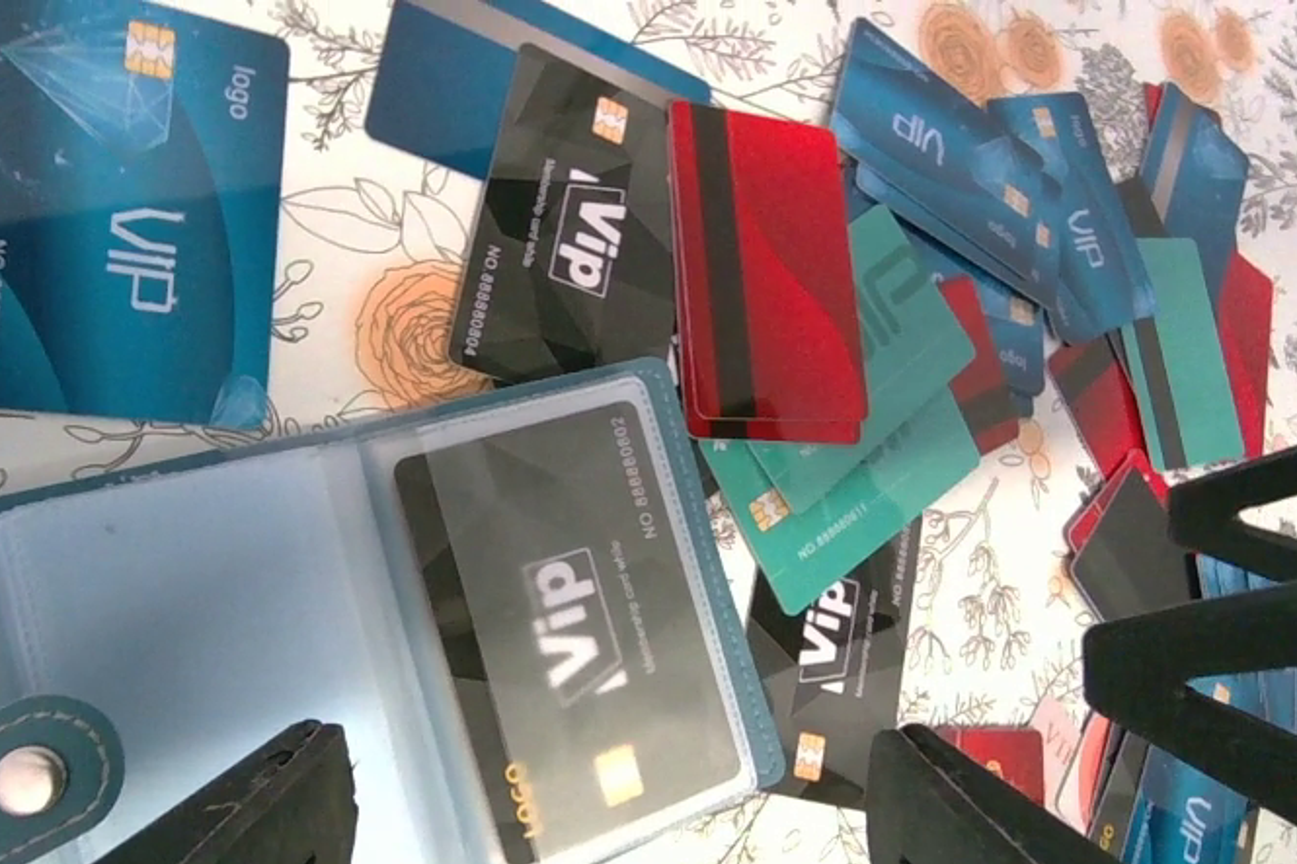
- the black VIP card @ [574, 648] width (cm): 5
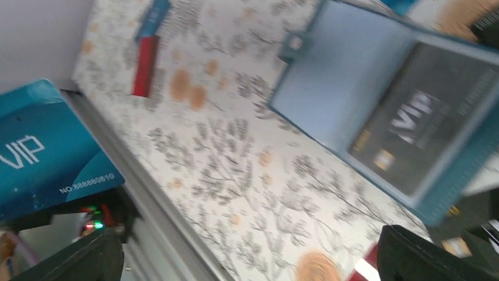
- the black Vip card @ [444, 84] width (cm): 5
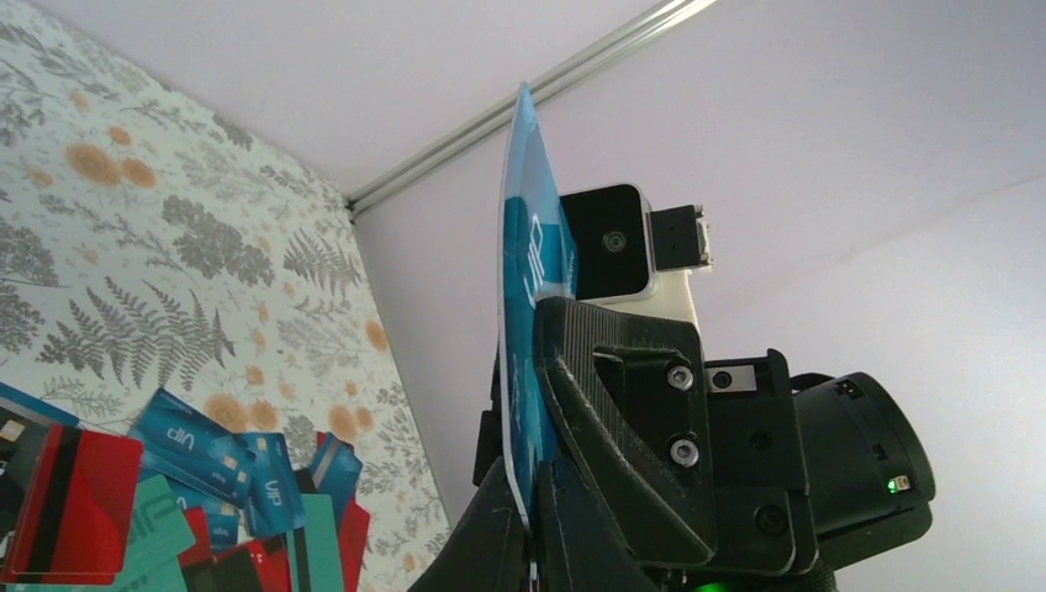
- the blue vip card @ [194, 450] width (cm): 5
